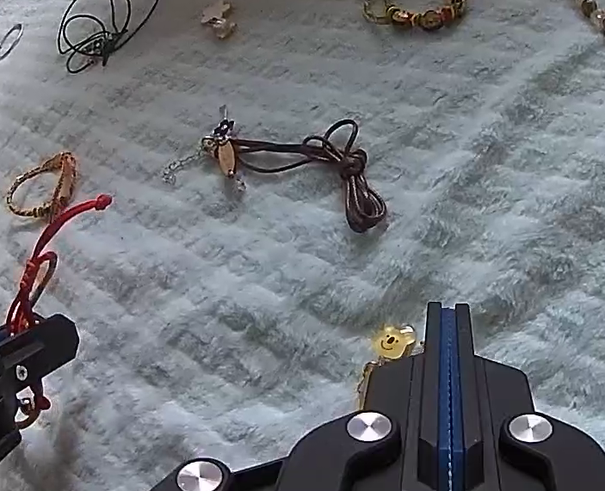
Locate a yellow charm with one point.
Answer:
(392,345)

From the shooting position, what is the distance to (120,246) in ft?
0.811

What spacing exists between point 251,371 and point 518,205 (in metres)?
0.111

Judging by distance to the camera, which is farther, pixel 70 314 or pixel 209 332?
pixel 70 314

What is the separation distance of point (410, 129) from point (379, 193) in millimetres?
31

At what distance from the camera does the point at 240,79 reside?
266 millimetres

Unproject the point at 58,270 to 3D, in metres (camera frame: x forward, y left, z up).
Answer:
(0.263, 0.133, -0.015)

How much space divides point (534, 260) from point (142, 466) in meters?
0.168

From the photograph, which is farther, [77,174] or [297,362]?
[77,174]

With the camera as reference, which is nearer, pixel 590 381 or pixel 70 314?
pixel 590 381

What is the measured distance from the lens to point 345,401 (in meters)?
0.169

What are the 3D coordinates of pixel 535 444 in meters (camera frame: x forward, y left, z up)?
(0.071, -0.034, -0.031)

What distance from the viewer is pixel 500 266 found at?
6.48 inches

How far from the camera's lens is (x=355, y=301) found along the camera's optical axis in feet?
0.599

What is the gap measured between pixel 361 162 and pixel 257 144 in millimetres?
55

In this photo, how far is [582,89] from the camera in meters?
0.178

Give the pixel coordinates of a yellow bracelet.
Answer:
(416, 4)

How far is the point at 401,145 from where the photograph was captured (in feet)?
0.665

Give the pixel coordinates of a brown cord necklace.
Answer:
(354, 164)

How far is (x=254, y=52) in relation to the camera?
271mm
